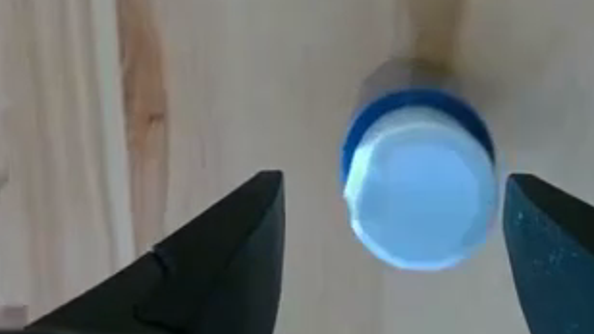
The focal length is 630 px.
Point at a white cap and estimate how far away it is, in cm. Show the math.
Position in the image: (423, 194)
Edge pixels: (420, 107), (420, 269)
Span in the image = 269 - 107 = 162 px
Physical span ≈ 2.9 cm
Distance = focal length · physical span / span in the image = 630 · 2.9 / 162 = 11.3 cm
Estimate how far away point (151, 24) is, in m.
0.213
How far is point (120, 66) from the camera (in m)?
0.216
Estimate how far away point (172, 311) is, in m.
0.061
